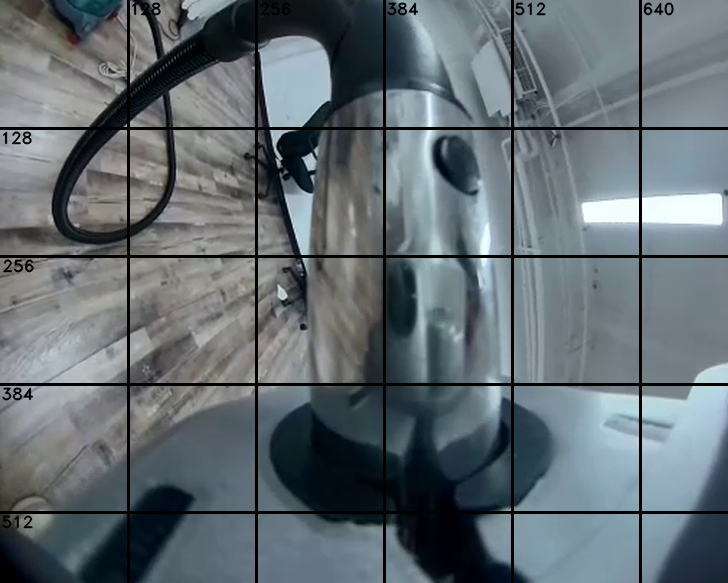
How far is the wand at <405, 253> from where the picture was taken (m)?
0.05
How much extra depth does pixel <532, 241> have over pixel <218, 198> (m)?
0.80
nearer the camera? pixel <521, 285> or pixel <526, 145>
pixel <526, 145>
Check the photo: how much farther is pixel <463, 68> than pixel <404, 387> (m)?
1.79
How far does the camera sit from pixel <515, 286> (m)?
2.77
